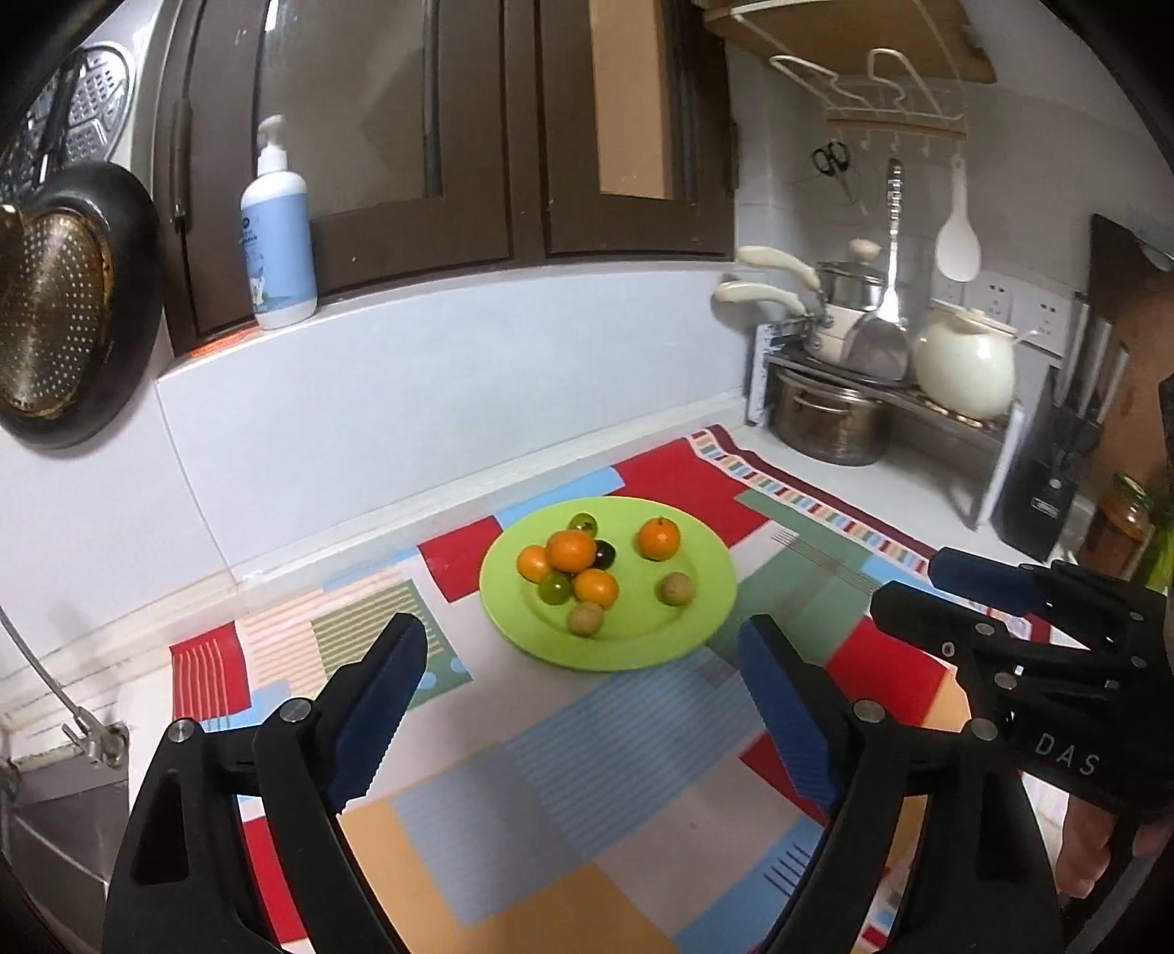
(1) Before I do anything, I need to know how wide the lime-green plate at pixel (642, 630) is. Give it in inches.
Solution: 8.6 inches
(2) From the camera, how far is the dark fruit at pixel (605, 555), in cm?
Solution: 39.5 centimeters
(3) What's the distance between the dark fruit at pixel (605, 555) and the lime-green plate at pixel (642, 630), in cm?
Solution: 8.0 centimeters
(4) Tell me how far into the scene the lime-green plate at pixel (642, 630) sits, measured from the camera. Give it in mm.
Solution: 343 millimeters
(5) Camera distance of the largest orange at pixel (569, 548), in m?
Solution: 0.364 meters
